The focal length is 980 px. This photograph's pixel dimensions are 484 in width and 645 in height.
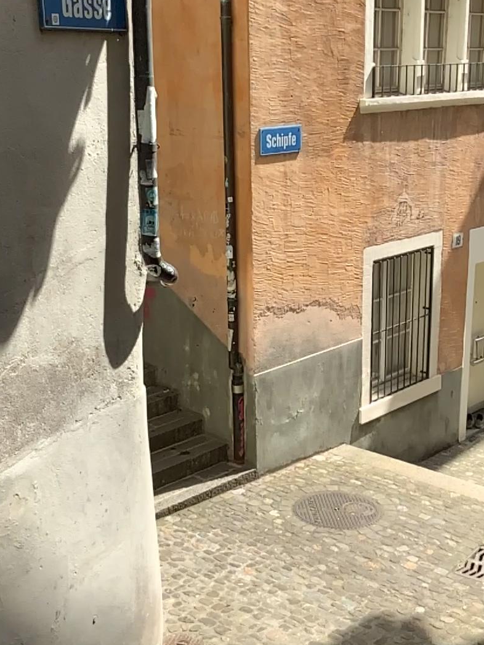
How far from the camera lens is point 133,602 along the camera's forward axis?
14.2 ft

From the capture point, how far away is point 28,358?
11.6 feet

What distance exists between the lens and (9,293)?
3.36 metres

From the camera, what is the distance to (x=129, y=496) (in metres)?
4.28

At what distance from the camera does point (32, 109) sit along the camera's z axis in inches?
133

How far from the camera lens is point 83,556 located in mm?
3960

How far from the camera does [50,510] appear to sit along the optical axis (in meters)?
3.74
